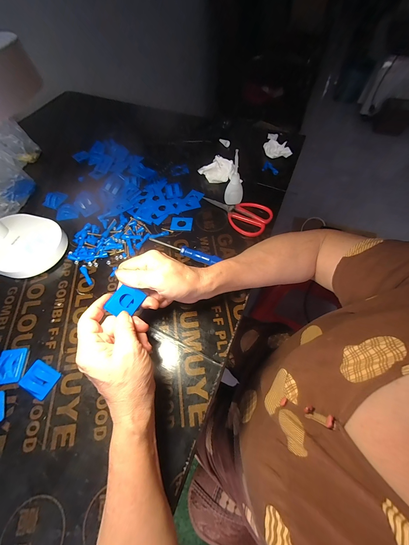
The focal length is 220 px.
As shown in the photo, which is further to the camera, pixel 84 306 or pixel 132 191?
pixel 132 191

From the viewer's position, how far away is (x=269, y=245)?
13.36 inches

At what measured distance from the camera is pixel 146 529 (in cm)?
18.4

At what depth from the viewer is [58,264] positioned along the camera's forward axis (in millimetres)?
393

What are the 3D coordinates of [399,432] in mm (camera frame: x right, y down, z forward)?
(141, 116, 161)

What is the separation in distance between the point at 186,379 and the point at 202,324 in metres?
0.077

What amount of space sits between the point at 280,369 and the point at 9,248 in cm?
48.2

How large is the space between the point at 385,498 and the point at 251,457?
15.4cm

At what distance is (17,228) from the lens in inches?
15.81

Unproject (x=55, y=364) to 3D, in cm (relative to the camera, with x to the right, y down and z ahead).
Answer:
(-20.6, 12.8, 30.7)

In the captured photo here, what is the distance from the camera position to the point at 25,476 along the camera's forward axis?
246 millimetres

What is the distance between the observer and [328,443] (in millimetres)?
192

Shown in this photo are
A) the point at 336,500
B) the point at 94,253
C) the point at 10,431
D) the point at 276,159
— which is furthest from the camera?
the point at 276,159

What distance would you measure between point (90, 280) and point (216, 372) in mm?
250

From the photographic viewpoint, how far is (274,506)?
0.198 metres

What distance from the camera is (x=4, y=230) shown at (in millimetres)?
395

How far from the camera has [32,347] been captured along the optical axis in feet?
1.048

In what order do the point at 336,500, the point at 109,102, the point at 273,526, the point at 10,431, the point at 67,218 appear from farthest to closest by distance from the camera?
the point at 109,102
the point at 67,218
the point at 10,431
the point at 273,526
the point at 336,500

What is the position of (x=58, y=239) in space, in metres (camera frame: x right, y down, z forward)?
(-0.261, -0.058, 0.397)

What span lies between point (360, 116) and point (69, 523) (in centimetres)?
247.5

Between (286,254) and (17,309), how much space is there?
0.426 meters

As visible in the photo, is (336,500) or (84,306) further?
(84,306)

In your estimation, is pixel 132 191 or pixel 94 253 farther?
pixel 132 191
